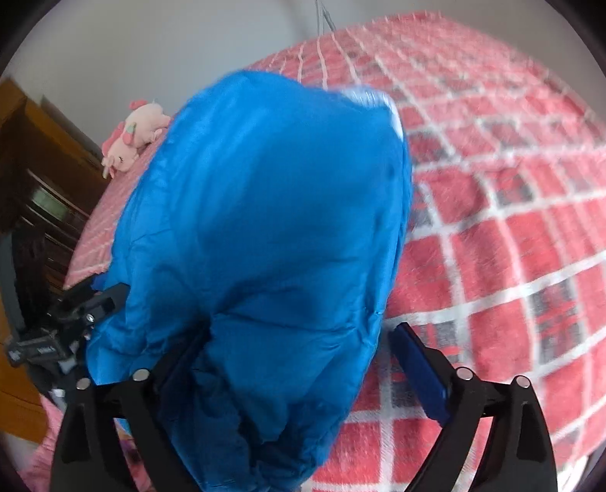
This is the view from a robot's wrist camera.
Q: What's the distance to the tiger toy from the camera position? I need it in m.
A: not in frame
Q: Next, the distance between pixel x=164, y=121 and pixel x=326, y=360. I need it in m.
A: around 0.940 meters
Q: how far away is pixel x=294, y=368 from the camera in this shot
I need it in m.
A: around 0.092 meters
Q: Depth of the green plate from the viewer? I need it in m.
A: not in this picture
Q: Is a pink plush toy visible? Write 1 for yes and 0 for no.
A: 1
